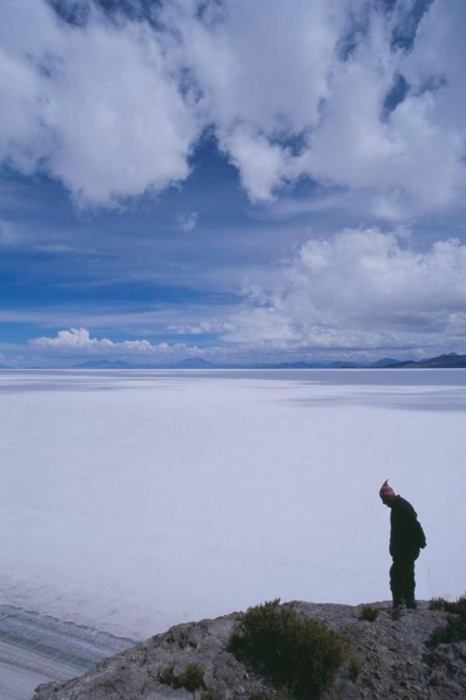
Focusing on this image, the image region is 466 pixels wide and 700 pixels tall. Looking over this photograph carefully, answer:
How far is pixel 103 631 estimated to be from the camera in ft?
14.2

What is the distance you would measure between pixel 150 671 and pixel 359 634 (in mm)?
1881

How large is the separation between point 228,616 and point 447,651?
79.0 inches

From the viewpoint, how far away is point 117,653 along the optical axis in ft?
12.8

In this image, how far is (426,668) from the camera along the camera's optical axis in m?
3.31

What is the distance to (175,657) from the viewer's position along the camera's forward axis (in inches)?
133

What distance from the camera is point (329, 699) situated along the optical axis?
3.00 metres

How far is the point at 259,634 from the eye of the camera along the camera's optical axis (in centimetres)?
352

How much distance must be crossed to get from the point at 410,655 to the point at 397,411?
1909cm

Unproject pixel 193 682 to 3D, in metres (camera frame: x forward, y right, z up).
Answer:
(3.10, -0.31, -2.62)

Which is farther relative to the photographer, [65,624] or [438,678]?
[65,624]

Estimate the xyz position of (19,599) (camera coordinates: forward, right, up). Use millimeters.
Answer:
(4918, -2672, -3124)

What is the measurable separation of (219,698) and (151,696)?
516 millimetres

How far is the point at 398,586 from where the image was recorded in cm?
420

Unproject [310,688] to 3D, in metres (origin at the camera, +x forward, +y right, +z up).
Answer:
(3.10, 0.61, -2.67)

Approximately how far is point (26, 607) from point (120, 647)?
1500mm

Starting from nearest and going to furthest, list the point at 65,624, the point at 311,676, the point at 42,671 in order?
the point at 311,676, the point at 42,671, the point at 65,624

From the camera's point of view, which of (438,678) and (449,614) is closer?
(438,678)

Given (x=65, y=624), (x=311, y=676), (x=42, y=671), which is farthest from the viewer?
(x=65, y=624)

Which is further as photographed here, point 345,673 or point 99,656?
point 99,656

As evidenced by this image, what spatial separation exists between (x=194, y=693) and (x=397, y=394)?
32679mm

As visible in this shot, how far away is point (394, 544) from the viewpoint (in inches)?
165

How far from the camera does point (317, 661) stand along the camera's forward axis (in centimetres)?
312
